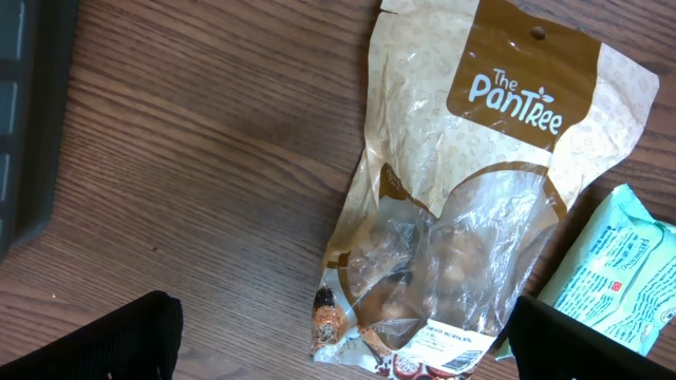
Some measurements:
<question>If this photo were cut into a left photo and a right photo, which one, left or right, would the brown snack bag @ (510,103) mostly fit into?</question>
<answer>right</answer>
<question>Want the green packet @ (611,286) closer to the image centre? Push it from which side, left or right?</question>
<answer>right</answer>
